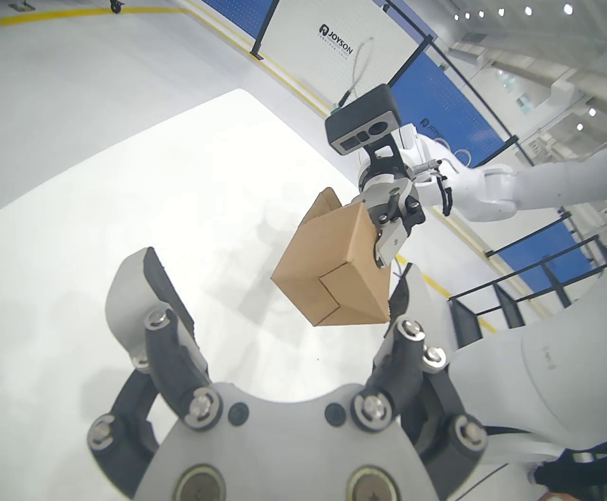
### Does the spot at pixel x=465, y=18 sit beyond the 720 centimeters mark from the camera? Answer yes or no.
No

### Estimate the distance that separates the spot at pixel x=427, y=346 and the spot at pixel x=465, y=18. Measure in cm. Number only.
554.2

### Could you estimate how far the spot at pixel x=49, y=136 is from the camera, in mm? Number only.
859

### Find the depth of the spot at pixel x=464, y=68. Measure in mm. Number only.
2912

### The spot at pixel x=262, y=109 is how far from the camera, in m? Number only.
0.613

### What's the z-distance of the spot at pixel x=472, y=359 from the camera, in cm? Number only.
45.8

